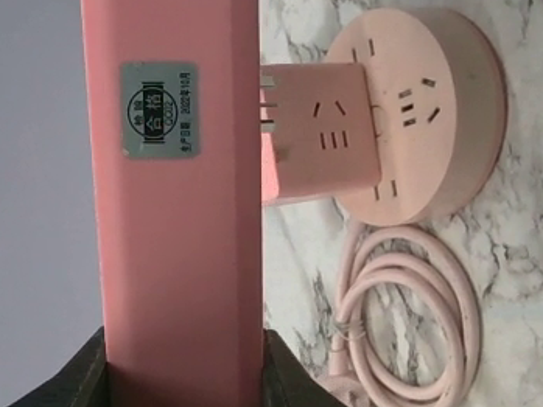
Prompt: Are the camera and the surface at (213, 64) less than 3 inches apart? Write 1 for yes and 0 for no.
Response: 0

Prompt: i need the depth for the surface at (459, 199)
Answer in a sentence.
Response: The surface at (459, 199) sits 11.1 inches from the camera.

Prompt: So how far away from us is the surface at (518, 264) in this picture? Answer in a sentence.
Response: From the look of it, the surface at (518, 264) is 10.6 inches from the camera.

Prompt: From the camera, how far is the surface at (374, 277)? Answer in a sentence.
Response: The surface at (374, 277) is at a depth of 13.1 inches.

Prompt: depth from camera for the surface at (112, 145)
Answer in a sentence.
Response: The estimated depth of the surface at (112, 145) from the camera is 4.2 inches.

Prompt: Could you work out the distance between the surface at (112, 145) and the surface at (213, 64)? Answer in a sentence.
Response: The surface at (112, 145) and the surface at (213, 64) are 0.9 inches apart.

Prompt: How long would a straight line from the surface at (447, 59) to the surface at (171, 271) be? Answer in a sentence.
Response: A string stretched from the surface at (447, 59) to the surface at (171, 271) would measure 7.3 inches.

